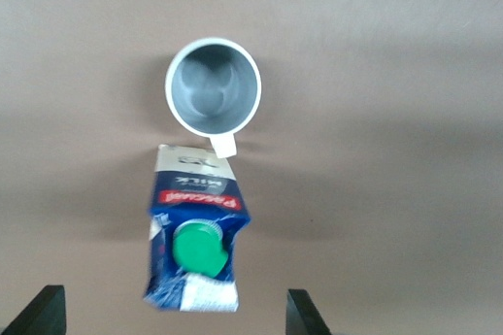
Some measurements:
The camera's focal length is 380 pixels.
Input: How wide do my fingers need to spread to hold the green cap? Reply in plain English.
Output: It's about 3.3cm across.
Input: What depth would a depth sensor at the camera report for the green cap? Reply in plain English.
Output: Looks like 24.8cm.
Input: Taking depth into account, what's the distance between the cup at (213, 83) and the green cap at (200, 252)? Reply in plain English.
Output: Around 21.1cm.
